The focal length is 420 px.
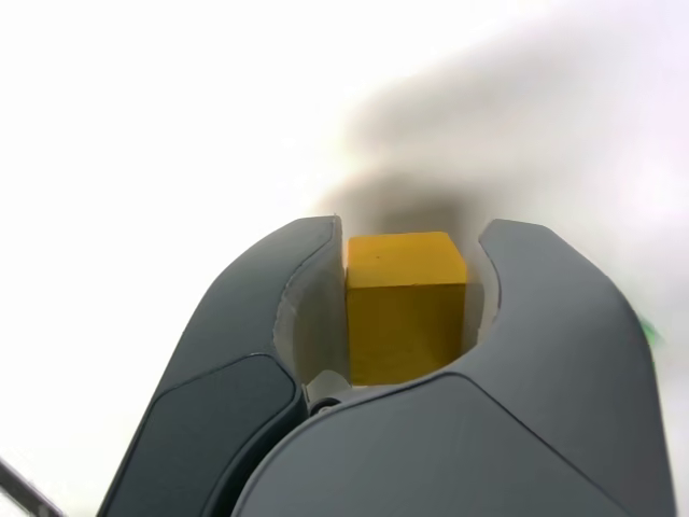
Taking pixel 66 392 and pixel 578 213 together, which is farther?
pixel 66 392

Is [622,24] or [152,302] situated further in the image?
[152,302]

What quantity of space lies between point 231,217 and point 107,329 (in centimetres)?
10.4

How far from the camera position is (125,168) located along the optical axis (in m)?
0.207

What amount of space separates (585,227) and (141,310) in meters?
0.254

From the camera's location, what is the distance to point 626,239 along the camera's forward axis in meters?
0.236

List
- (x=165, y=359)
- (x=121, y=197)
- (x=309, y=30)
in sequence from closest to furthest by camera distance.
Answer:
(x=309, y=30) < (x=121, y=197) < (x=165, y=359)

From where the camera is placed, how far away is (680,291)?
25.2cm

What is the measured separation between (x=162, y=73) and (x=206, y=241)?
0.083 m

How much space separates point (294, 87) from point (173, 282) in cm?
12.3

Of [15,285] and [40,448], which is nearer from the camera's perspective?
[15,285]

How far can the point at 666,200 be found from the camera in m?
0.227

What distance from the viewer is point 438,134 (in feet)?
0.680

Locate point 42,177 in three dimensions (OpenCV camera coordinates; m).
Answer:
(-0.149, -0.041, 0.207)

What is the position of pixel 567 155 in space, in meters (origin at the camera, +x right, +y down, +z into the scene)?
(0.117, -0.053, 0.214)

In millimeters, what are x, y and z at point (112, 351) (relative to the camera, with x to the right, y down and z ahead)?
(-137, 56, 250)

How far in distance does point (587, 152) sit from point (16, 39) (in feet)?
0.898

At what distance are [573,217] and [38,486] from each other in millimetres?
391

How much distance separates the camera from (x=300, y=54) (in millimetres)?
190

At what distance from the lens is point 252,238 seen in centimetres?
22.5

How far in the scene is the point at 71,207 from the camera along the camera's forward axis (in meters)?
0.214

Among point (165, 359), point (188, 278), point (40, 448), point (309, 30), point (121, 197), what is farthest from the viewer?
point (40, 448)

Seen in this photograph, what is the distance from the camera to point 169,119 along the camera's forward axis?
19.9 centimetres
